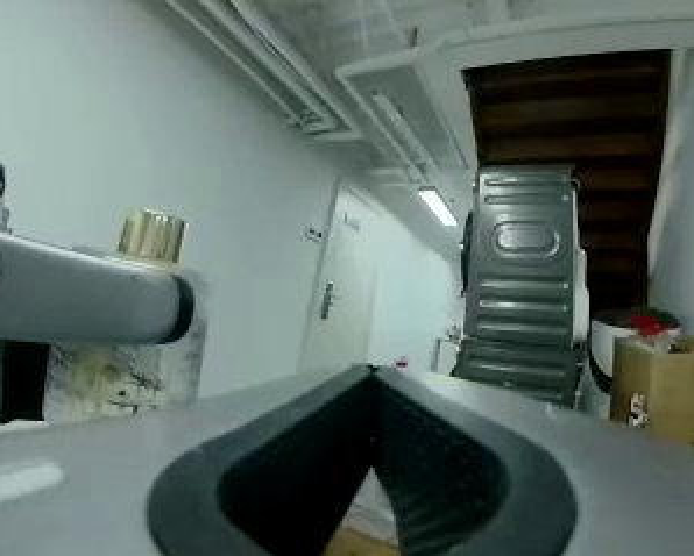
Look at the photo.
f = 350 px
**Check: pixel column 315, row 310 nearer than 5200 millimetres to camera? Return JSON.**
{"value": true}

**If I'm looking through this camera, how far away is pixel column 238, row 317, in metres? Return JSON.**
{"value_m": 2.351}

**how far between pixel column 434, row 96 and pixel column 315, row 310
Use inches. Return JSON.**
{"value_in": 75.6}

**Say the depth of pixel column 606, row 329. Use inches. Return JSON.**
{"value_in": 68.2}

